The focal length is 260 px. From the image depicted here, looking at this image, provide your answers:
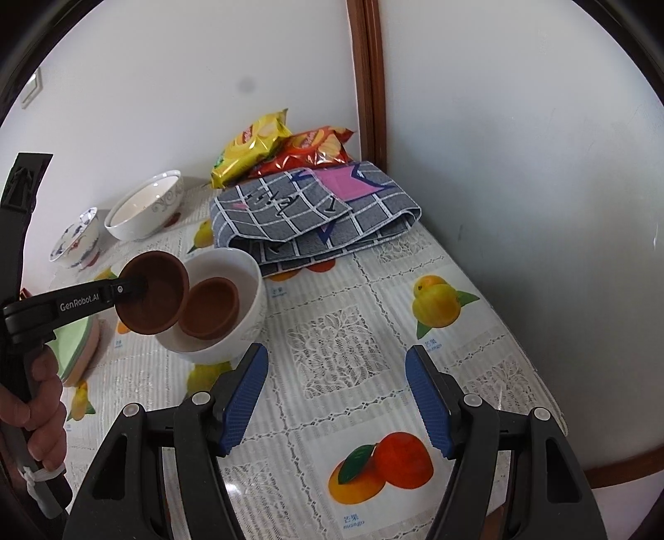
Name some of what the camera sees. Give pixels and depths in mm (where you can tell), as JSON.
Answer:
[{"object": "folded grey checked cloth", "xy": [316, 211], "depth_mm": 328}, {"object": "small brown clay bowl", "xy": [212, 309], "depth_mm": 233}, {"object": "deep white ceramic bowl", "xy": [253, 299]}, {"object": "table", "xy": [477, 332], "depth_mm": 227}]

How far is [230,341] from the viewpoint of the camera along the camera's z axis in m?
0.186

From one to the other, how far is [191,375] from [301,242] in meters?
0.198

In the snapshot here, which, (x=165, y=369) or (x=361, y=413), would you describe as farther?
(x=165, y=369)

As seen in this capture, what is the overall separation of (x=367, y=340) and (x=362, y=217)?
0.502 ft

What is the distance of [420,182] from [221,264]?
1.419 feet

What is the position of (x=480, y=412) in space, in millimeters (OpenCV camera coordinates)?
(46, 42, 66)

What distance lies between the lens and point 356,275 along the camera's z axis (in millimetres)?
289

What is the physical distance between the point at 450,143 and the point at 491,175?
10.0 cm

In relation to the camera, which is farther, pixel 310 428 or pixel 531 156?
pixel 531 156

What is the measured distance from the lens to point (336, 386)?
0.210m

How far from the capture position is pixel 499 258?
1.154 feet

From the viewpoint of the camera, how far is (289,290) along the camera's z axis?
284 millimetres

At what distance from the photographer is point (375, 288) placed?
27.5 centimetres

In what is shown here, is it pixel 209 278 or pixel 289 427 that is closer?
pixel 289 427

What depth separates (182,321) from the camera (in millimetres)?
221

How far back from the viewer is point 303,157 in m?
0.408

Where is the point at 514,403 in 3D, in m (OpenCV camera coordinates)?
(0.163, 0.110, 0.174)
